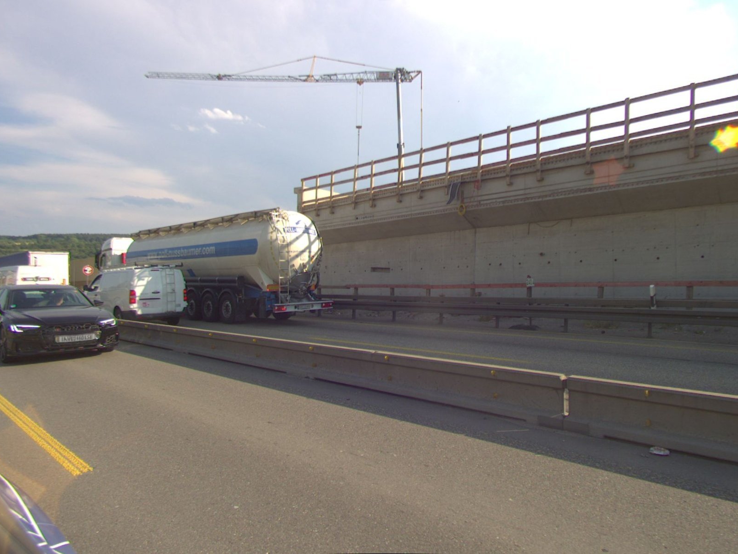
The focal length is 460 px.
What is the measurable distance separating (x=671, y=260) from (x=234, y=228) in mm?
14062

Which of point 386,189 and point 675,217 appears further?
point 386,189

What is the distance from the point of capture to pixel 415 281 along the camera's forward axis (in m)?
20.2

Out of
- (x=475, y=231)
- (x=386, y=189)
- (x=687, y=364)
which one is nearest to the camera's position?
(x=687, y=364)

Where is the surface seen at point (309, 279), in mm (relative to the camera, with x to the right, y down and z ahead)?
(-1905, 77, 14902)

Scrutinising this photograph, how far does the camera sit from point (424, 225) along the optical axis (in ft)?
62.9

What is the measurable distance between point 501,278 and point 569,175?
451 cm

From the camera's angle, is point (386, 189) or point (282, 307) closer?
point (282, 307)

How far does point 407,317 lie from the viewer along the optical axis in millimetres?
17699

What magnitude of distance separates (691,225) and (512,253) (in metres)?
5.69

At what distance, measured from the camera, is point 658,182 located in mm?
12796

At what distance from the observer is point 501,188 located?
53.1ft

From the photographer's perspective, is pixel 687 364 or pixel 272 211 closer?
pixel 687 364

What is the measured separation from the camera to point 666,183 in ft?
41.5

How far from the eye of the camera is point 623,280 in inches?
567

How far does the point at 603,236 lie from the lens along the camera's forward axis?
1485 cm

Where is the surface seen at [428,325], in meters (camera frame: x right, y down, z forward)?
(1.98, 1.54, 15.09)

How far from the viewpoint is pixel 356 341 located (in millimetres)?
11214

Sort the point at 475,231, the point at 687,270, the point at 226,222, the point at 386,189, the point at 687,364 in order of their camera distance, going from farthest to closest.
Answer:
the point at 386,189 > the point at 475,231 > the point at 226,222 > the point at 687,270 > the point at 687,364

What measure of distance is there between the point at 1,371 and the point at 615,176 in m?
15.4

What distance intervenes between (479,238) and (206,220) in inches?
407

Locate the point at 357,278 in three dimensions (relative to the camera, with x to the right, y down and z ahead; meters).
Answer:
(-0.53, 0.07, 22.77)

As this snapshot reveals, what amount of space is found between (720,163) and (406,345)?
9.64 metres
